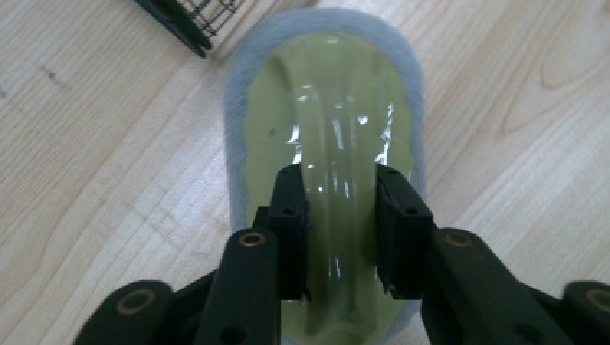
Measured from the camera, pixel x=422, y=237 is 3 inches away.
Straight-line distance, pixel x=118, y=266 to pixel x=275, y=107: 4 inches.
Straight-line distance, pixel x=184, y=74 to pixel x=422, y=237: 5 inches.
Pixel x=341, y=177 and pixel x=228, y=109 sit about 3 inches from each other.
